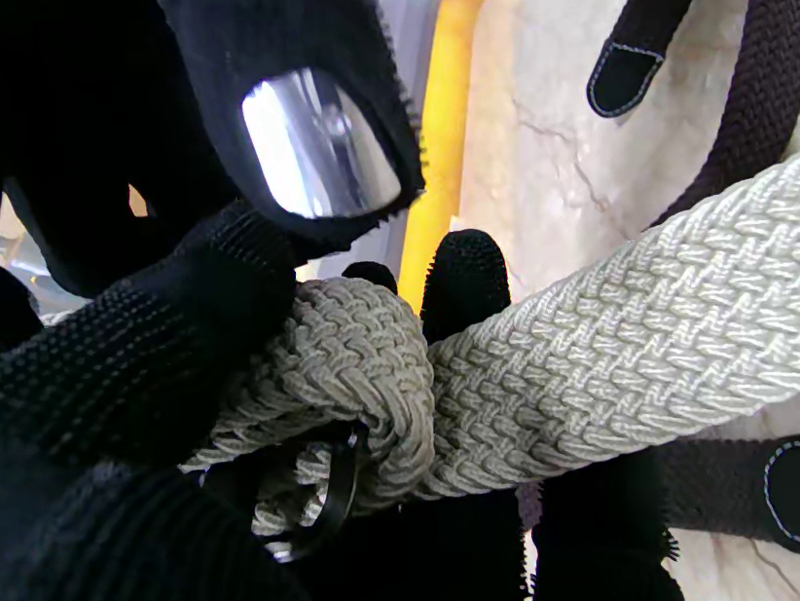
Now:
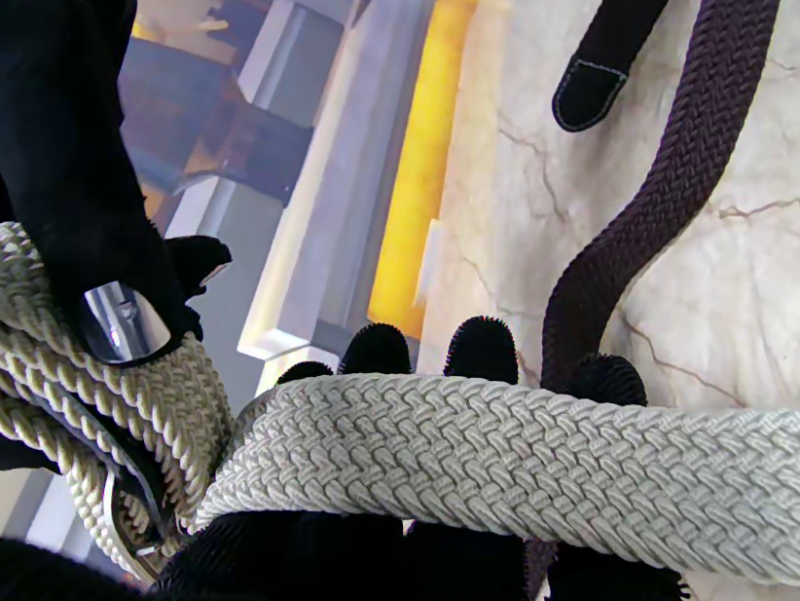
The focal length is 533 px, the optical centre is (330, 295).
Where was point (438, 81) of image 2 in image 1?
[449, 78]
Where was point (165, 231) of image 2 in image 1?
hidden
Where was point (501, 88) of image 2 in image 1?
[518, 80]
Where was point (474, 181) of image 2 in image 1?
[496, 175]
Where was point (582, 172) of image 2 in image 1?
[619, 158]
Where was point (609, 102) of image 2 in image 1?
[646, 85]
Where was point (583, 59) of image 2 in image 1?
[617, 43]
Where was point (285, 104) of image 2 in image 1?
hidden
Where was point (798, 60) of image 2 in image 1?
out of view
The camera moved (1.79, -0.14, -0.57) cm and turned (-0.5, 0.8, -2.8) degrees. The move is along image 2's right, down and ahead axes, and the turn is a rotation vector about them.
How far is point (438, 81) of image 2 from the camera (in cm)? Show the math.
Same point in image 1: (449, 78)
Lens distortion: small
Corrected for the turn = (449, 78) rotated by (0.5, -0.8, 2.8) degrees = (452, 79)
Disparity in x = 452 − 438 = 14 px
Pixels from centre = 452 − 330 = 122 px
Depth = (focal length × move right − pixels from centre × move ahead) ÷ disparity = (533 × 1.79 − 122 × (-0.57)) ÷ 14 = (954.07 − (-69.54)) ÷ 14 = 1023.61 ÷ 14 = 73.1 cm
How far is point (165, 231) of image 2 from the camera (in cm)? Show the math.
Same point in image 1: hidden, so can't triangulate
Estimated depth ≈ 51.8 cm
